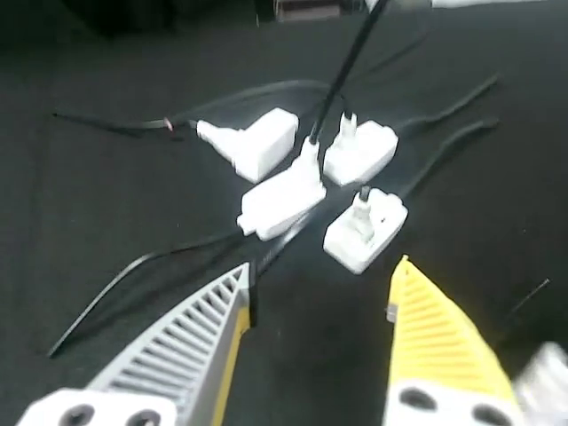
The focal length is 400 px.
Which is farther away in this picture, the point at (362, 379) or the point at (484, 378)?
The point at (362, 379)
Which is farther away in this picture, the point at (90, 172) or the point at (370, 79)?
The point at (370, 79)
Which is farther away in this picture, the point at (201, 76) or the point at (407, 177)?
The point at (201, 76)
